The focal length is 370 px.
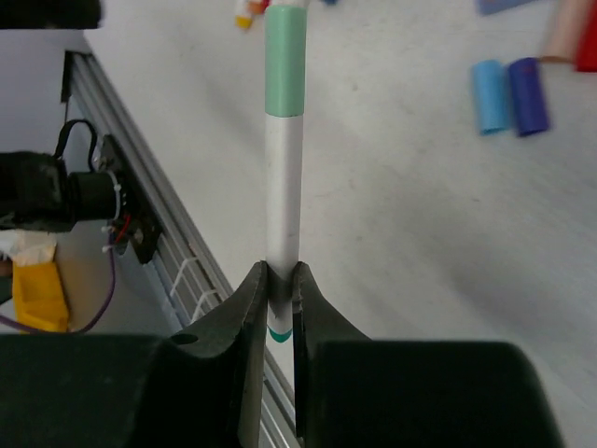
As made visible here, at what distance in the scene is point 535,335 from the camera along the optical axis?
16.1cm

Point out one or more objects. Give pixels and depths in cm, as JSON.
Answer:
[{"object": "white pen", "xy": [284, 187], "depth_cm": 12.2}]

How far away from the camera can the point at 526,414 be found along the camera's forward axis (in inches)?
1.20

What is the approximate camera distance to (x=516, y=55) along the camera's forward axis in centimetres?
15.7

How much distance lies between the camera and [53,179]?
1.312ft

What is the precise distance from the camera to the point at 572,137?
14.6 centimetres

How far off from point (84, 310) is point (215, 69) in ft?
1.99

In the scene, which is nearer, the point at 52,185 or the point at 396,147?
the point at 396,147

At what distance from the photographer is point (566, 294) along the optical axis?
152 mm

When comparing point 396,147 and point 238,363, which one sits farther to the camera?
point 396,147

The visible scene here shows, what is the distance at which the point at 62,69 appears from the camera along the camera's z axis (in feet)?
2.06

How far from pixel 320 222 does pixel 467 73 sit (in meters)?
0.12

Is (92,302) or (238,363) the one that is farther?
(92,302)

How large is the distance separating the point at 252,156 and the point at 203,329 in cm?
23.0

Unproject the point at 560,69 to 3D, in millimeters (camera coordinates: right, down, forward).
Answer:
(106, -65, 146)

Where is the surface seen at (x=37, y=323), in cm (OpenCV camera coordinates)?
(-54.4, 19.6, 75.3)

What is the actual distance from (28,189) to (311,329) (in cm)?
42.0

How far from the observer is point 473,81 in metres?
0.17
